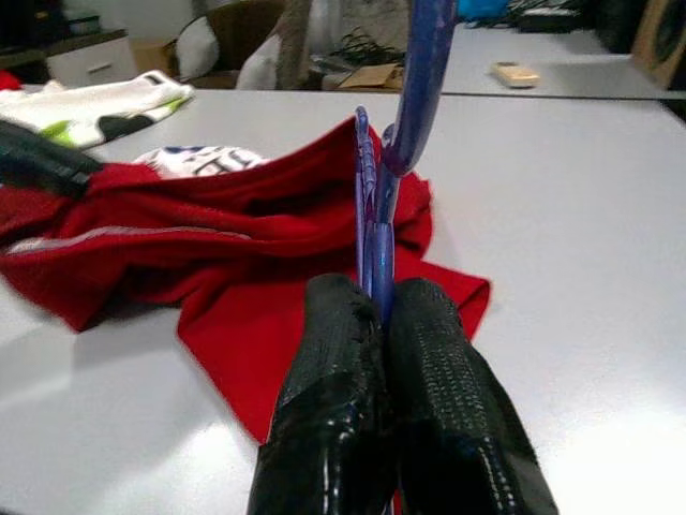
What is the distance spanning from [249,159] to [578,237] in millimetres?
294

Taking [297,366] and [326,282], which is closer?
[297,366]

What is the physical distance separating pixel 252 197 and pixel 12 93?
26.17 inches

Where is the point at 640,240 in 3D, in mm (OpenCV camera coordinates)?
(248, -12, 360)

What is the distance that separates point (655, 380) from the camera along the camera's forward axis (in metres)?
0.25

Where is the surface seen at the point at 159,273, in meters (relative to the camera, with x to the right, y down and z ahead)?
(-0.134, 0.013, 0.314)

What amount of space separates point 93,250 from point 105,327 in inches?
2.81

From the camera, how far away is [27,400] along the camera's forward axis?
0.25 meters

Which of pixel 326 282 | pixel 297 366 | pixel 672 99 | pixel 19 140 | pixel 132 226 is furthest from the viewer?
pixel 672 99

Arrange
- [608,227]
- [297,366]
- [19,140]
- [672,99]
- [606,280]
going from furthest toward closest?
1. [672,99]
2. [608,227]
3. [606,280]
4. [19,140]
5. [297,366]

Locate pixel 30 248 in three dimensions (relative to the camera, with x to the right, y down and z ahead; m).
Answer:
(-0.187, -0.004, 0.258)

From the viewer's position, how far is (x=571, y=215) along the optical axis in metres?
0.40

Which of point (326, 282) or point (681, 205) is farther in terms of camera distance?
point (681, 205)

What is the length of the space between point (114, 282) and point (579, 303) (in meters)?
0.32

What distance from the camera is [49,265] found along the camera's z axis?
0.26 m

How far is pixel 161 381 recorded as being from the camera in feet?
0.85

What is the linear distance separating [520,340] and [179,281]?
23.3 cm

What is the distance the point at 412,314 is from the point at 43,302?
0.29 m

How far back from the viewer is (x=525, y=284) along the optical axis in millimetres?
320

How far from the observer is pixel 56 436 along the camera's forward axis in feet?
0.76

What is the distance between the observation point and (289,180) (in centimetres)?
30.2

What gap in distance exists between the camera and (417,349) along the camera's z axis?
0.07m

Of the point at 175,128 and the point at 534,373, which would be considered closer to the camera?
the point at 534,373
